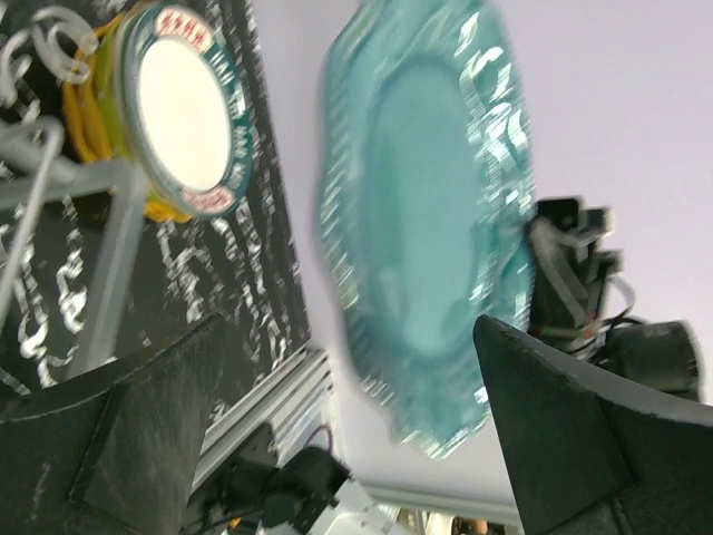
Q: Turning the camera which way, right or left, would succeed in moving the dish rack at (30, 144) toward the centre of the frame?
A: left
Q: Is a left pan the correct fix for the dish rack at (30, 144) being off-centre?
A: yes
